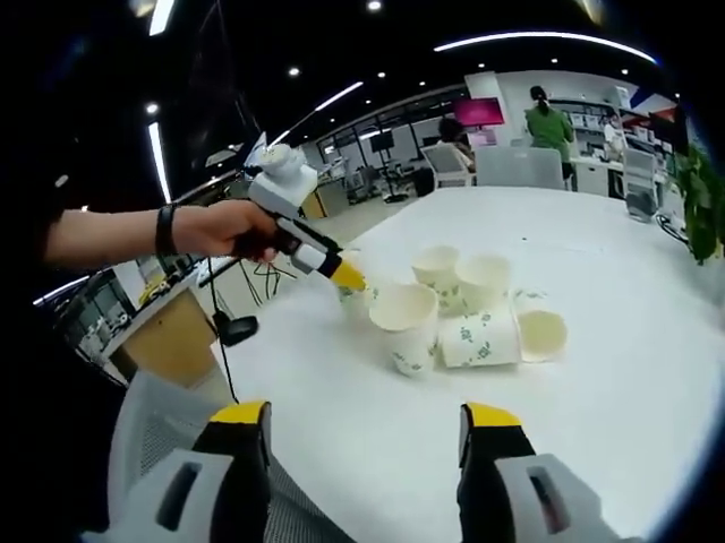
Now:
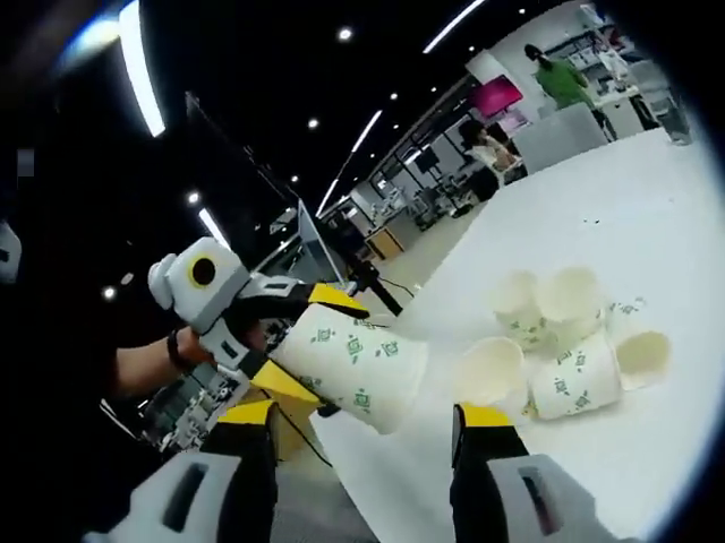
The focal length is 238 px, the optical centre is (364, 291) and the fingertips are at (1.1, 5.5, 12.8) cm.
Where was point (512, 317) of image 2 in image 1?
[430, 275]
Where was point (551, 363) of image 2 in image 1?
[458, 318]
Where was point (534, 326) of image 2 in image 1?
[447, 290]
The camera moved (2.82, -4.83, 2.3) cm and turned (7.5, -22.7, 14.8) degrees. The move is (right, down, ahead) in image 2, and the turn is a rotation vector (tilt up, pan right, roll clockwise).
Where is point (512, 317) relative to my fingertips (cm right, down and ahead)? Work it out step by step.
In image 1: (430, 275)
Lens distortion: too large to triangulate
Estimated depth ≈ 22.7 cm
Right of the camera ≈ 16.6 cm
Down from the camera ≈ 2.9 cm
From the fingertips = (right, down, depth) − fingertips = (16.6, 2.9, 22.7) − (1.1, 5.5, 12.8) = (15.5, -2.6, 9.9) cm
Between the fingers? no
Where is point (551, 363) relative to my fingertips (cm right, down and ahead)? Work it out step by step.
In image 1: (458, 318)
Lens distortion: too large to triangulate
Estimated depth ≈ 16.1 cm
Right of the camera ≈ 17.2 cm
Down from the camera ≈ 6.7 cm
From the fingertips = (right, down, depth) − fingertips = (17.2, 6.7, 16.1) − (1.1, 5.5, 12.8) = (16.1, 1.2, 3.3) cm
Between the fingers? no
